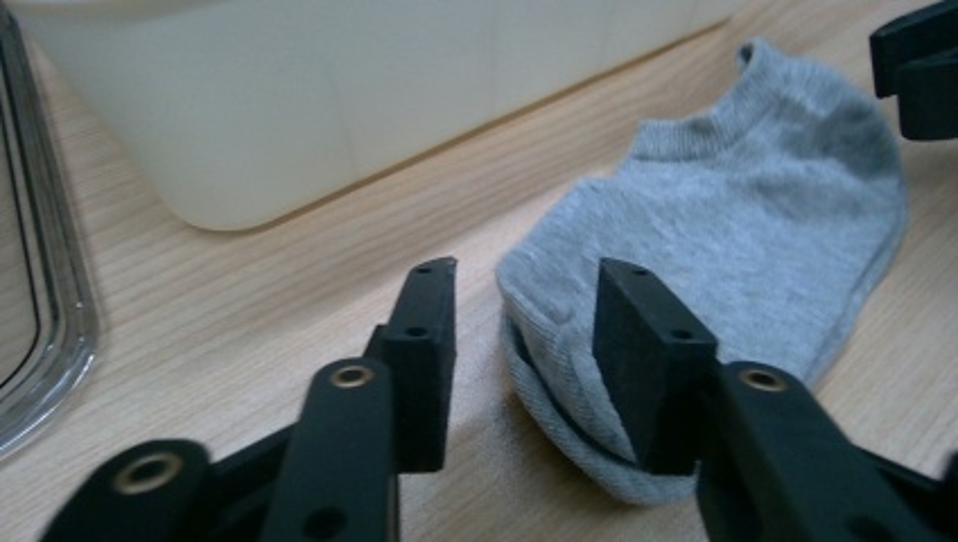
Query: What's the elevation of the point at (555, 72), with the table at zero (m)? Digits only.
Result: 0.016
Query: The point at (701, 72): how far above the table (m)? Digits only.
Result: 0.000
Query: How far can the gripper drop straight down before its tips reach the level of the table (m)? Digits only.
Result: 0.029
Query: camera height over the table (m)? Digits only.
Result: 0.117
